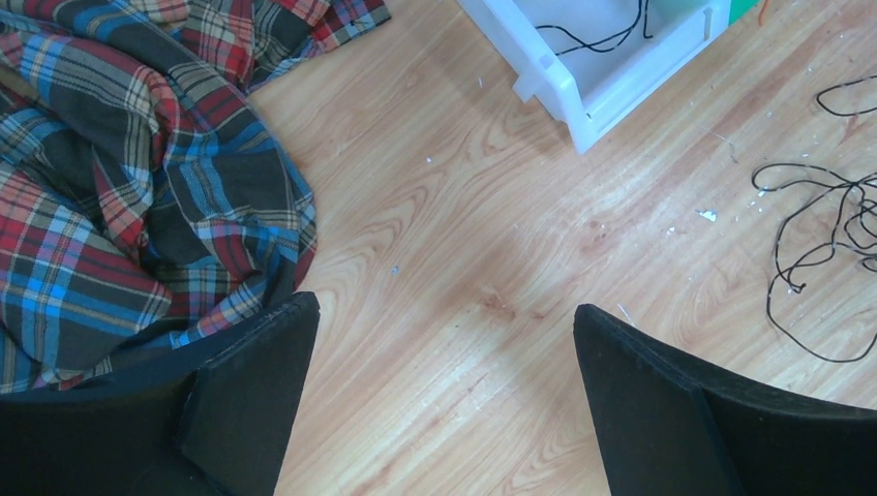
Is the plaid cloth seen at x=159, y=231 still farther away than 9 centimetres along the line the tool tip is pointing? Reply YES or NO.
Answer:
YES
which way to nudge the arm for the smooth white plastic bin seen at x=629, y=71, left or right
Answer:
Hmm, right.
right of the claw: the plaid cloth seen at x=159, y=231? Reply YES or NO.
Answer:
NO
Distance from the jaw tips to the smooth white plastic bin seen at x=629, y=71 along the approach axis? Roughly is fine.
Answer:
Approximately 18 centimetres.
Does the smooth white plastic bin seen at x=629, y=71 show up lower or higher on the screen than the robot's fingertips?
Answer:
In the photo, the smooth white plastic bin seen at x=629, y=71 appears higher than the robot's fingertips.
